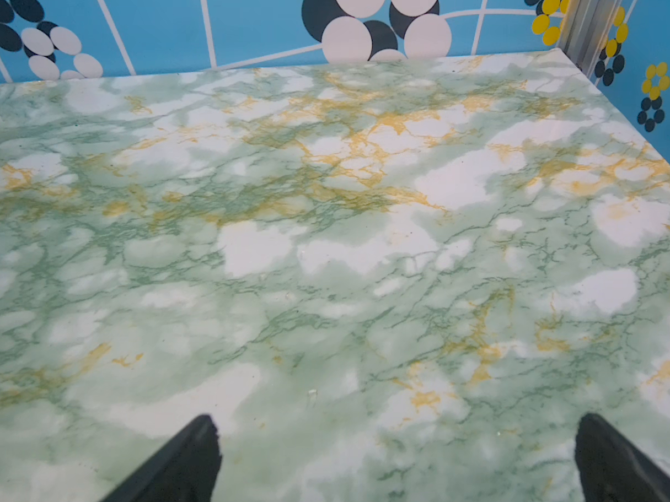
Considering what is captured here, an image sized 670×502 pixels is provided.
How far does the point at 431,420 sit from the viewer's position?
0.163 meters

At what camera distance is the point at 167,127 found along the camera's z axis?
1.044 feet

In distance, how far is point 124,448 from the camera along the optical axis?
174mm

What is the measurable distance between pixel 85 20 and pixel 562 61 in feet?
1.560

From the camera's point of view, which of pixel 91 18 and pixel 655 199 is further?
pixel 91 18

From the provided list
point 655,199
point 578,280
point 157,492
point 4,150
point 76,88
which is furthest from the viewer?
point 76,88

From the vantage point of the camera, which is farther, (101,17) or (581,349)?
(101,17)

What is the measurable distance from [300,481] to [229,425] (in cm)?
3.9

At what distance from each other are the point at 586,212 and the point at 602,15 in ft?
0.933

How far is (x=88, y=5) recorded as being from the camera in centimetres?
37.0

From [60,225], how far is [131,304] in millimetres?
87

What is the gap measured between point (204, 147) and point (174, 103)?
7.7cm

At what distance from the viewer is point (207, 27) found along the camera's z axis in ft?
1.251

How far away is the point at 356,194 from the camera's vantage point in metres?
0.252

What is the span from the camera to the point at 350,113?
31.3 centimetres

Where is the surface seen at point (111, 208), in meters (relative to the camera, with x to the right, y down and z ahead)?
(-0.143, -0.028, 0.264)

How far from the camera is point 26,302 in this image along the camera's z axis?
0.735 feet

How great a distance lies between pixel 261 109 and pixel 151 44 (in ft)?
0.530

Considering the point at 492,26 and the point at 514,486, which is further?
the point at 492,26

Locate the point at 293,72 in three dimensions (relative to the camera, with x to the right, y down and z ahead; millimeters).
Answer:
(-39, -168, 366)

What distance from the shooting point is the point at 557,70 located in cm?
33.6

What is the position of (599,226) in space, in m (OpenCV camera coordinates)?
(0.169, -0.015, 0.215)

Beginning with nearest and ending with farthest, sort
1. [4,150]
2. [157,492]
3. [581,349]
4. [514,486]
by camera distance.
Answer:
1. [157,492]
2. [514,486]
3. [581,349]
4. [4,150]
